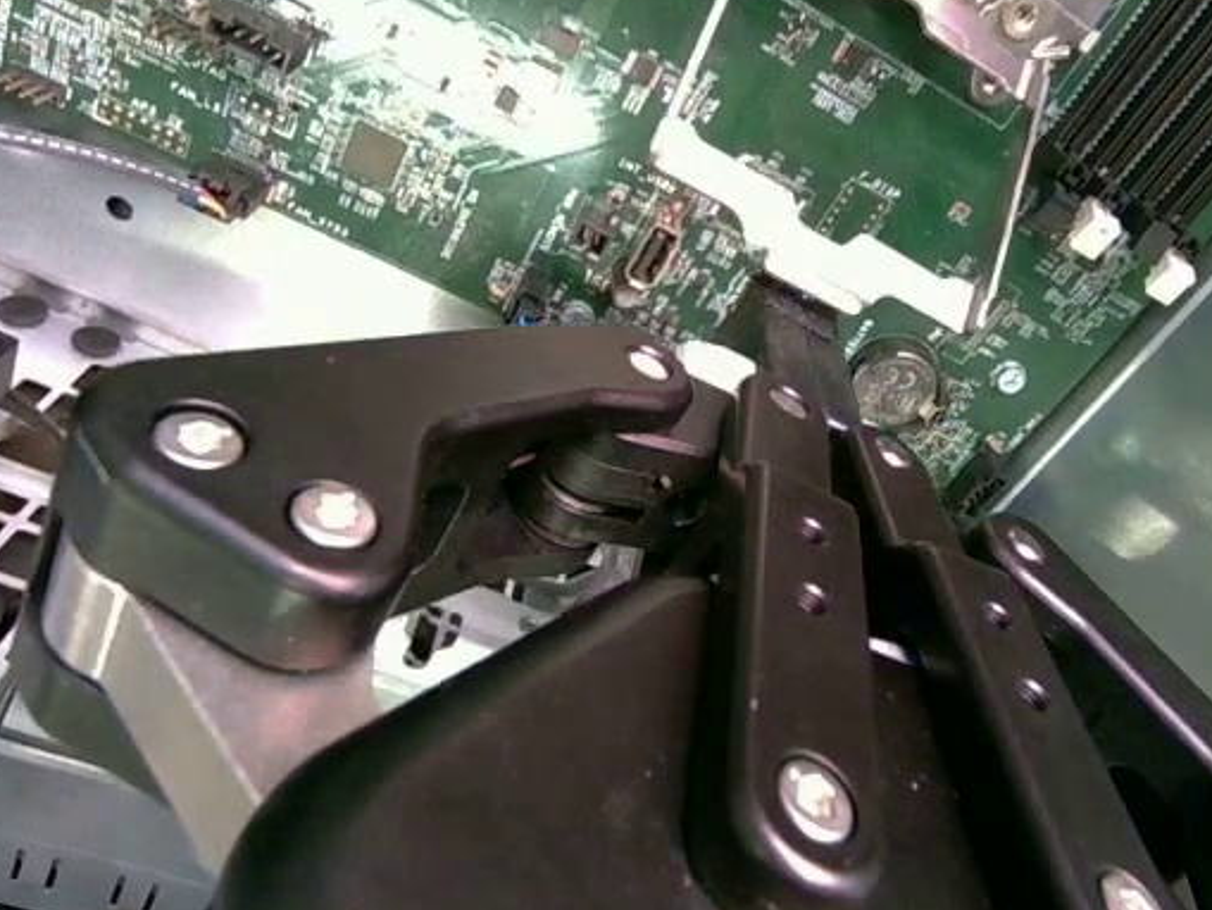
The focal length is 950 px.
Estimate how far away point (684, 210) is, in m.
0.20
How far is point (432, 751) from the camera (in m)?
0.06
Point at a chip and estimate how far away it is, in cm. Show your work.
Pixel: (377, 153)
Endpoints: (346, 145), (398, 168)
Apparent size = sqrt((398 - 346)^2 + (168 - 145)^2) = 57 px
Physical size: about 1.1 cm
Distance = focal length * physical size / apparent size = 950 * 1.1 / 57 = 18.3 cm
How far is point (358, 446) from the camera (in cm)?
7.9
